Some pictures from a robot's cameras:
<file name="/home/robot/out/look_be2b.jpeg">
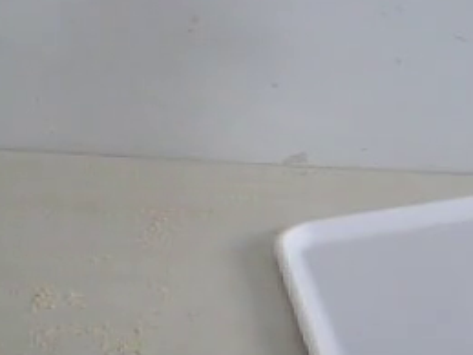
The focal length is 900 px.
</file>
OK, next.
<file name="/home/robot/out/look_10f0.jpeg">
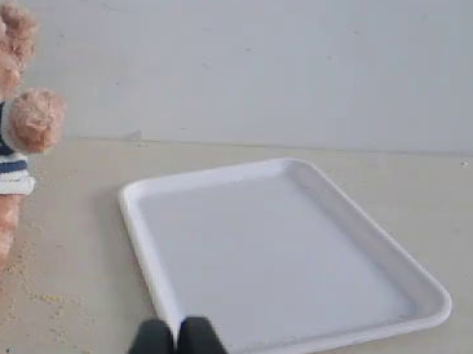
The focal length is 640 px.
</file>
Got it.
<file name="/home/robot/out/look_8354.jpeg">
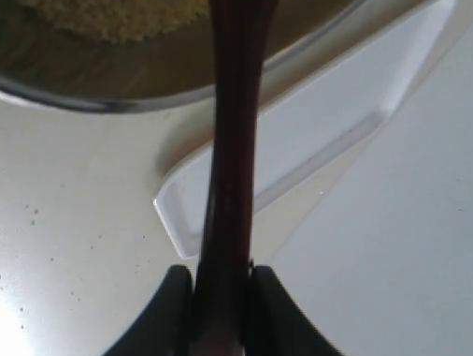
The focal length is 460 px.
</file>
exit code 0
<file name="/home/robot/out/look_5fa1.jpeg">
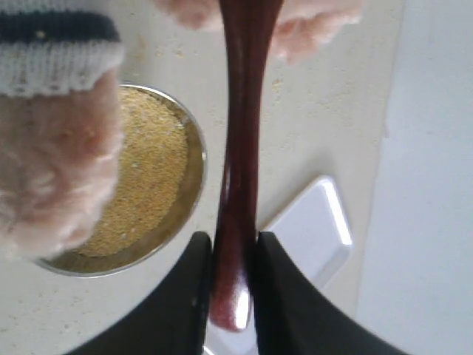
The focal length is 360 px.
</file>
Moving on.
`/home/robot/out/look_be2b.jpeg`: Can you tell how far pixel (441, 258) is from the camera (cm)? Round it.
56 cm
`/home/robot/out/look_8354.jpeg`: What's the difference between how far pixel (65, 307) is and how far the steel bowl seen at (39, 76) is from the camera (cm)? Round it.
28 cm
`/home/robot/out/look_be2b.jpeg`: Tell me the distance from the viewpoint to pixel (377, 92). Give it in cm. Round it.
68 cm
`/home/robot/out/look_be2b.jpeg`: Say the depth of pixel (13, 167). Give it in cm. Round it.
77 cm
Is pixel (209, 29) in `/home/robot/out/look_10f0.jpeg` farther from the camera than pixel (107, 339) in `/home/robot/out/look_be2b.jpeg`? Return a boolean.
true
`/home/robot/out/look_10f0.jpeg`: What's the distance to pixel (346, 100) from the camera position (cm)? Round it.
67 cm
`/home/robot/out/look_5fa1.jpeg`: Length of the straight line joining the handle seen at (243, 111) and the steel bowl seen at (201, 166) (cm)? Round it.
19 cm
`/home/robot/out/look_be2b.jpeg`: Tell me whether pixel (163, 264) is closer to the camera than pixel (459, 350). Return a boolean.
false
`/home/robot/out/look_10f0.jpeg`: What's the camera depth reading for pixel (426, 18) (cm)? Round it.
62 cm
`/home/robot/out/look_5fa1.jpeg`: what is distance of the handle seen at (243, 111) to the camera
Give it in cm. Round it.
10 cm
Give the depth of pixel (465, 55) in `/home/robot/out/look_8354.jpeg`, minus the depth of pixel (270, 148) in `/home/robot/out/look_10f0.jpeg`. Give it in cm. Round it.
-23 cm
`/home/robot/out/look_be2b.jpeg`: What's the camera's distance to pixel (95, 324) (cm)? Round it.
54 cm
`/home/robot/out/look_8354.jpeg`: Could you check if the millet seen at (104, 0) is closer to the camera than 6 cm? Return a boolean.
false
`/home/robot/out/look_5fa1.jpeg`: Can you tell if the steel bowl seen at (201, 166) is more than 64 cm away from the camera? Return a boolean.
false
